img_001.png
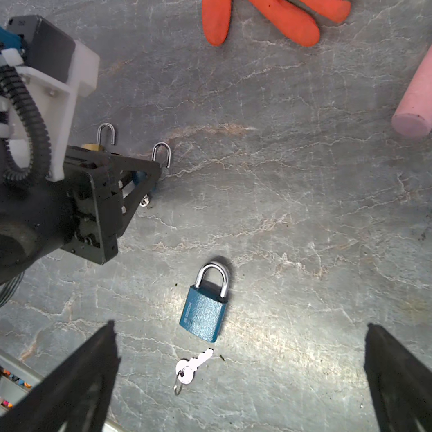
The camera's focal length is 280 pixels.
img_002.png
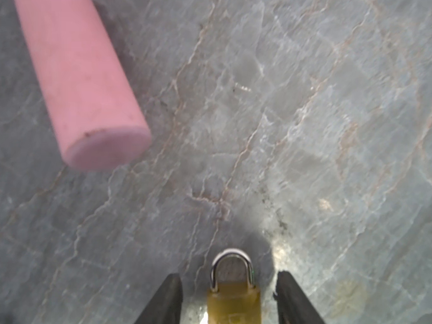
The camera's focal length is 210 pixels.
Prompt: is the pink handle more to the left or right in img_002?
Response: Left

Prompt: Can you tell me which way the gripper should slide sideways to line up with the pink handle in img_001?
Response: Right

